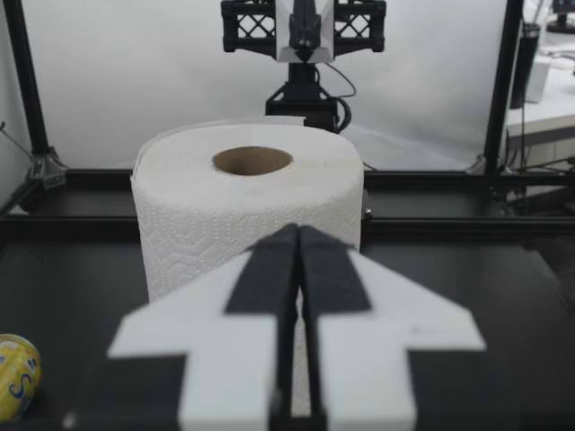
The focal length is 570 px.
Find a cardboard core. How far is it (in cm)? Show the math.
Location: (244, 161)
Opposite edges: (213, 161), (292, 161)
Size in pixels = 292 - 213 = 79 px
Physical size: about 4.5 cm
Distance from the camera = focal length * physical size / size in pixels = 570 * 4.5 / 79 = 32.5 cm
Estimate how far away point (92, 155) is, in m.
0.909
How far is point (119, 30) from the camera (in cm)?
83.2
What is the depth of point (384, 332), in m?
0.069
